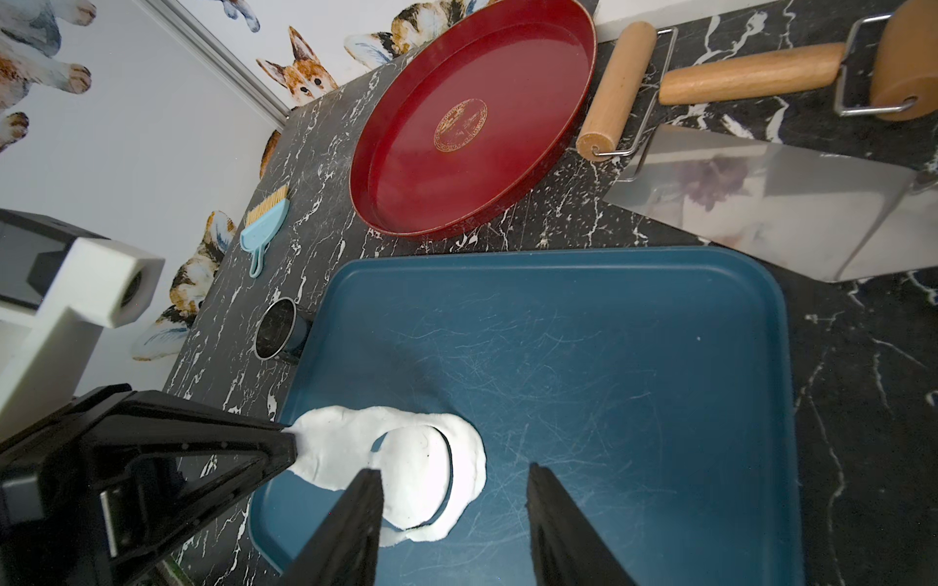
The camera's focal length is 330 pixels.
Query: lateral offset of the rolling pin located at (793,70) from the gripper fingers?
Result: Right 20.3 cm.
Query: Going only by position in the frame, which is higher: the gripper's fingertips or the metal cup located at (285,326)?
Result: The metal cup located at (285,326).
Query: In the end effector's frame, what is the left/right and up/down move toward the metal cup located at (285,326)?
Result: Left 20.0 cm / down 11.1 cm.
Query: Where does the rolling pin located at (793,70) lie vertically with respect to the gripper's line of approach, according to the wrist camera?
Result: Up 11.4 cm.
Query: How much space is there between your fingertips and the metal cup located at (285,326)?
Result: Roughly 34.7 cm.
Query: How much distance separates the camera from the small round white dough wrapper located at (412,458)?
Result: Roughly 23.7 cm.
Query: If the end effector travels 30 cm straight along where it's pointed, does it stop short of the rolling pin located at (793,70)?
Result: Nope.
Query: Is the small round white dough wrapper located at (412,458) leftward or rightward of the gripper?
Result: Left.
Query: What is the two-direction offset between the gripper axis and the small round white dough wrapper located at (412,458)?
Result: Left 3.2 cm / down 11.6 cm.
